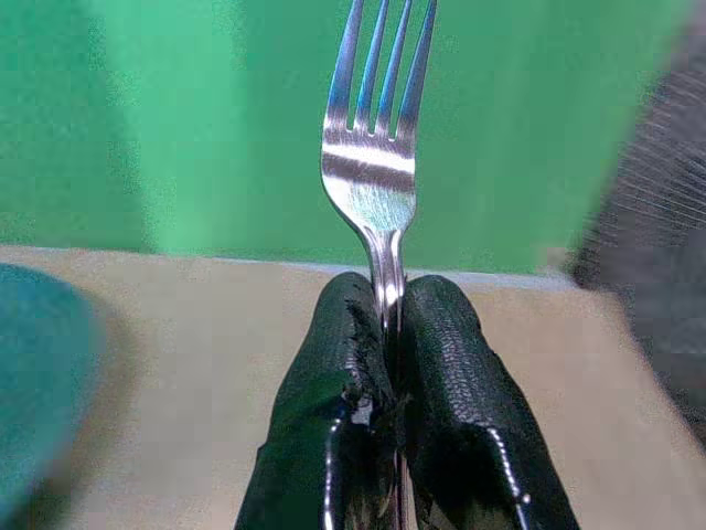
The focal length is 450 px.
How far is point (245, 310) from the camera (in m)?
0.322
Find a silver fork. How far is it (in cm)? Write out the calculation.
Position in the image: (366, 166)
Edges: (323, 182), (413, 190)
Apparent span = √((413 - 323)² + (190 - 182)²) = 90 px
Real span ≈ 2.3 cm
Depth = focal length × real span / apparent span = 450 × 2.3 / 90 = 11.5 cm
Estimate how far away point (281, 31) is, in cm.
27.9
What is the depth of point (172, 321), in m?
0.309
